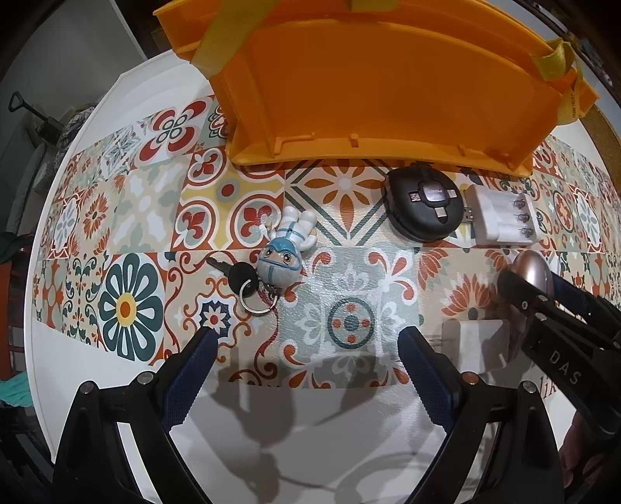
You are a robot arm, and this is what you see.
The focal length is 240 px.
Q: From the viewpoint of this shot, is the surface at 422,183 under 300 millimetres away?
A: Yes.
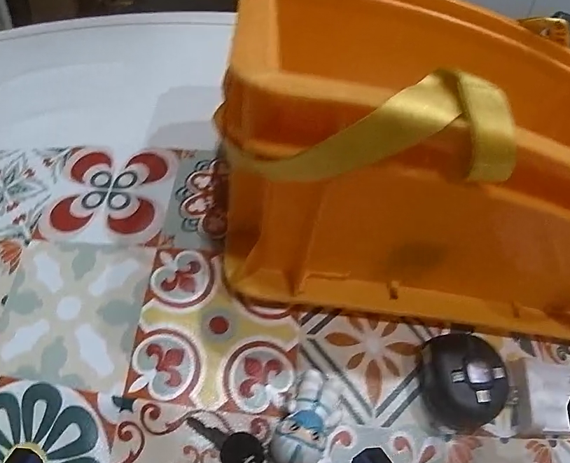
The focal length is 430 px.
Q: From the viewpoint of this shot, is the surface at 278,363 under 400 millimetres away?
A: Yes.
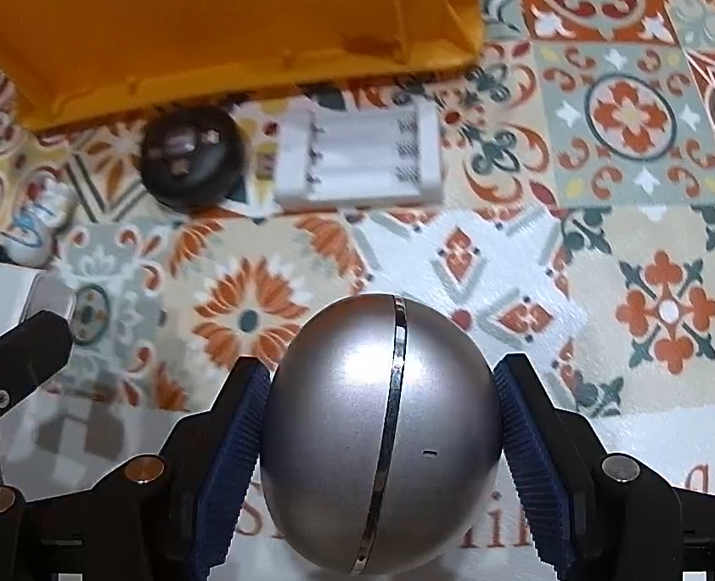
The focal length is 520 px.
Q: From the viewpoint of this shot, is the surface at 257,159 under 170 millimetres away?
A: No.
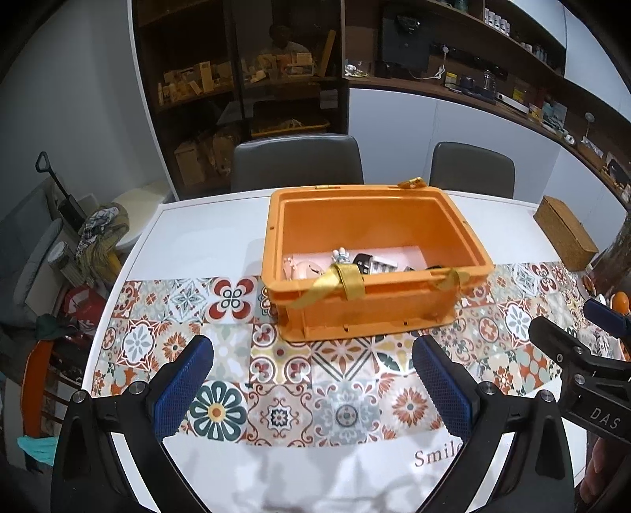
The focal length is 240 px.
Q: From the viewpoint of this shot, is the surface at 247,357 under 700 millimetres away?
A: Yes.
